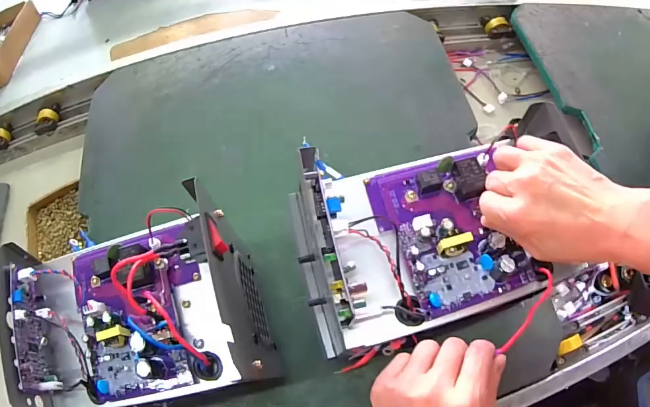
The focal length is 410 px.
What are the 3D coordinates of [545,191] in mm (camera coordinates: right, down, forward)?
(144, -7, 238)

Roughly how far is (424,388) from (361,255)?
13.9 cm

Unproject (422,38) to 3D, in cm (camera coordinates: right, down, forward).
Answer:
(14.6, -26.3, 59.2)

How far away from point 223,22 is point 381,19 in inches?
10.85

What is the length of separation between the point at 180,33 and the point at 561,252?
669mm

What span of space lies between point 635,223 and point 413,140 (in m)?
0.343

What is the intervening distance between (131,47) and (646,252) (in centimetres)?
77.2

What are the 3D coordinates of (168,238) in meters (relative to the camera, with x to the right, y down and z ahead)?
(-0.140, 0.032, 0.337)

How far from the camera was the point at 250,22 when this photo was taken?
637mm

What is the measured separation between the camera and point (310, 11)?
63.8 centimetres

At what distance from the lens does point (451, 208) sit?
1.081 feet

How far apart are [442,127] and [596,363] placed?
1.226 ft

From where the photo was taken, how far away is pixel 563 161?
0.243 metres

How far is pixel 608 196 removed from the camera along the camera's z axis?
22.0cm

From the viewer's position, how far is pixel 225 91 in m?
0.569

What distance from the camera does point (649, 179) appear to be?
0.451 metres

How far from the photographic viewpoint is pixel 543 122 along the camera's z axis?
31.5 cm

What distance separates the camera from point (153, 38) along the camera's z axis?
641 millimetres
